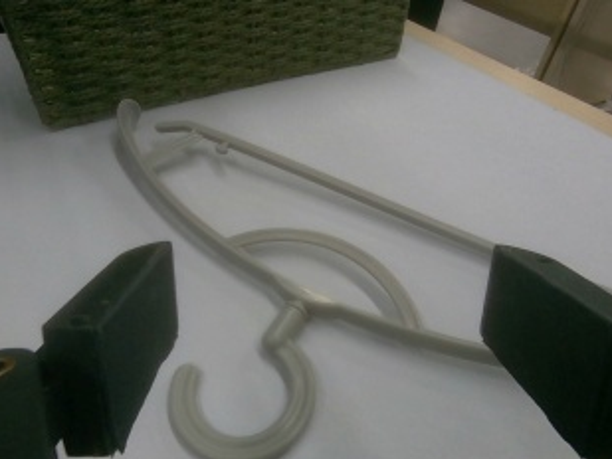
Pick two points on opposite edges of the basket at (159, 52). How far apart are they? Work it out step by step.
Physical size ≈ 31.4 cm
Opposite edges: (20, 64), (355, 64)
Apparent size = 355 - 20 = 335 px
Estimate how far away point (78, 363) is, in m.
0.066
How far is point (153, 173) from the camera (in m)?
0.304
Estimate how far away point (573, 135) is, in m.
0.375
